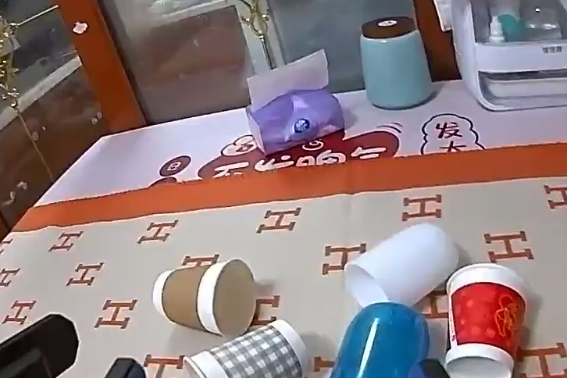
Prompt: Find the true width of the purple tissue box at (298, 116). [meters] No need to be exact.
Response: Approx. 0.08 m

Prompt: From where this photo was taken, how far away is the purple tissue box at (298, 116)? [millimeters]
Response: Approx. 713 mm

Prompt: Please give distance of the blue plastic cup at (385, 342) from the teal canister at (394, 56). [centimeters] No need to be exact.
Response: Approx. 52 cm

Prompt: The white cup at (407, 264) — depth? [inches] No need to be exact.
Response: Approx. 16 in

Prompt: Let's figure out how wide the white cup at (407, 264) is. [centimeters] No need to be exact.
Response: Approx. 6 cm

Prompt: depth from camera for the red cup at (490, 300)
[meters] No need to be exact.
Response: Approx. 0.33 m

